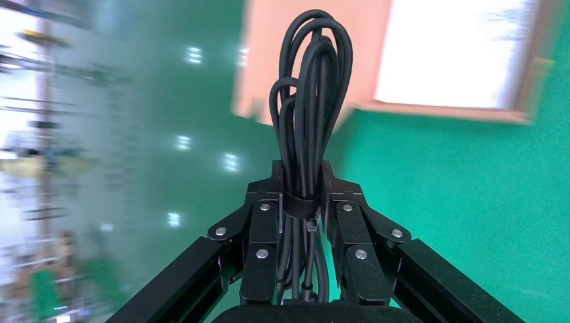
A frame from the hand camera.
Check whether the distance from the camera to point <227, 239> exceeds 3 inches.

yes

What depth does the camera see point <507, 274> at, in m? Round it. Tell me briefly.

The camera sees point <507, 274> at a depth of 0.31 metres.

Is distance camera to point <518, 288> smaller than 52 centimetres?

yes

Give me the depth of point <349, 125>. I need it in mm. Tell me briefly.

From the lens, point <349, 125> is about 424 millimetres away.

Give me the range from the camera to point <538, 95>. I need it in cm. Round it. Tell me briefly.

The depth of point <538, 95> is 28 centimetres.

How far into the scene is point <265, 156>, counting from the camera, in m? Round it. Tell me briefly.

The estimated depth of point <265, 156> from the camera is 0.55 metres.

